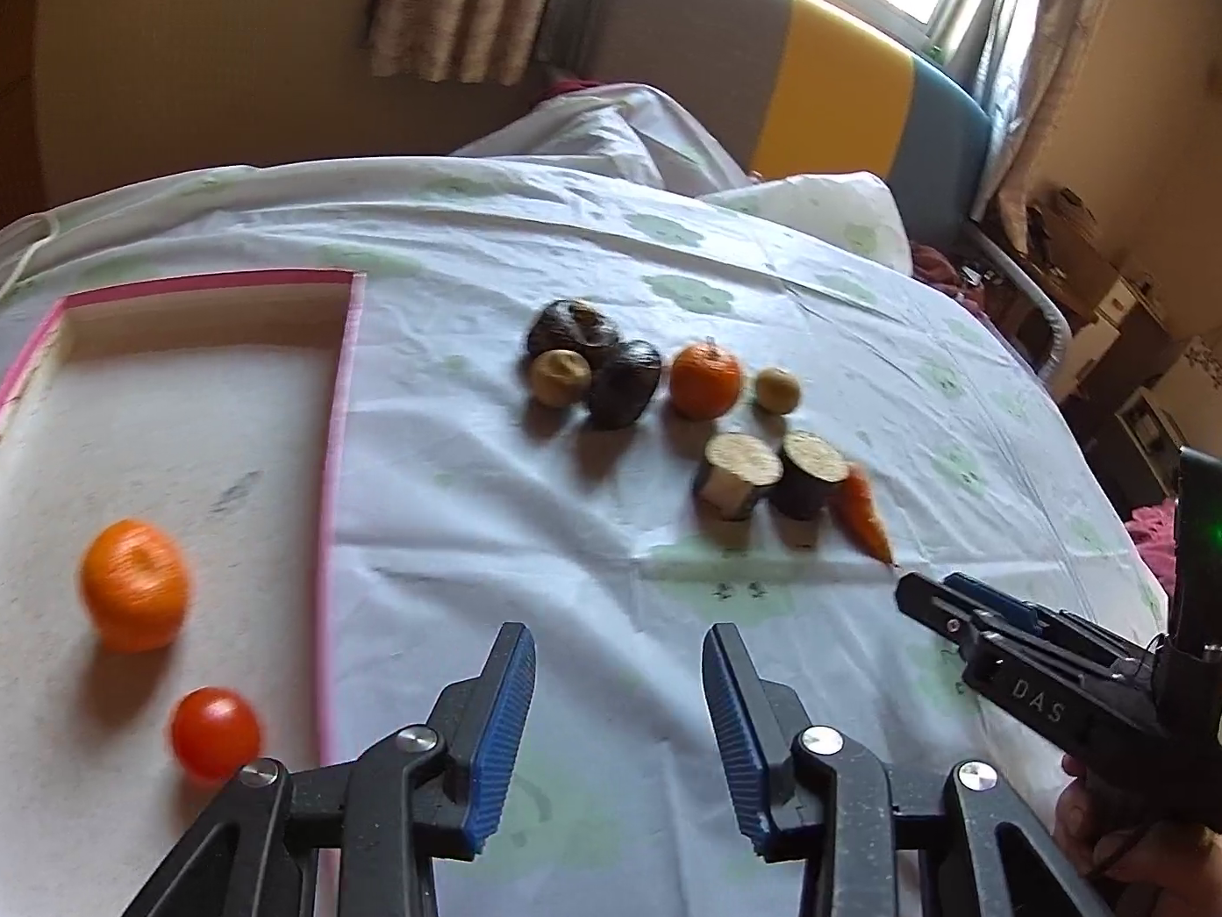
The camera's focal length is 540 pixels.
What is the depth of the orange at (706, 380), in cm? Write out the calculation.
True size ≈ 3.8 cm
Opposite edges: (706, 341), (706, 419)
Apparent size = 419 - 341 = 78 px
Distance = focal length · true size / apparent size = 540 · 3.8 / 78 = 26.3 cm
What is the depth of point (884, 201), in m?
0.62
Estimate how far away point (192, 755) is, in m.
0.09
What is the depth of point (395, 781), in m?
0.07
